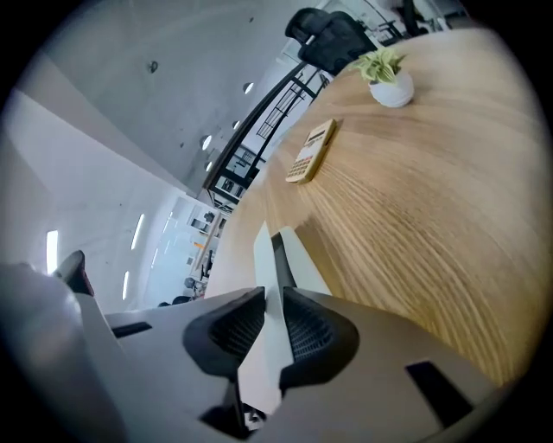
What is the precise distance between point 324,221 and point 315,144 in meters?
0.167

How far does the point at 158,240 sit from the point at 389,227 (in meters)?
5.921

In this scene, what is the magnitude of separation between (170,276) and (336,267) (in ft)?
19.268

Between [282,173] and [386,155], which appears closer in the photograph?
[386,155]

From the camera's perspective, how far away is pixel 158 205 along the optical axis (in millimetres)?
3747

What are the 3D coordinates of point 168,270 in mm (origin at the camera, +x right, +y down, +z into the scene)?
(-3986, 1749, 3986)

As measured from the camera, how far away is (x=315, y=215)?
0.168m

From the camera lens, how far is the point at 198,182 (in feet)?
19.481

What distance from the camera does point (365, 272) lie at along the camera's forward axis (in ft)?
0.290

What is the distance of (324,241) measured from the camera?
5.44 inches

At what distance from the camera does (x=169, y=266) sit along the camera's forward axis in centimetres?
401.6

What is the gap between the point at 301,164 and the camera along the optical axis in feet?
0.769

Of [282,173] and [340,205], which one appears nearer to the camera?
[340,205]

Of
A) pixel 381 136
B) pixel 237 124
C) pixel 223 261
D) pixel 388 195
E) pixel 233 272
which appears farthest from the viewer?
pixel 237 124

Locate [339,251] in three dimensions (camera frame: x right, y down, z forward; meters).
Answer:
(0.063, 0.026, 0.117)

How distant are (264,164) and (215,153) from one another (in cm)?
688.1

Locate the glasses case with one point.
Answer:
[269, 260]

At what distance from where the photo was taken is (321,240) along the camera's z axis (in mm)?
142
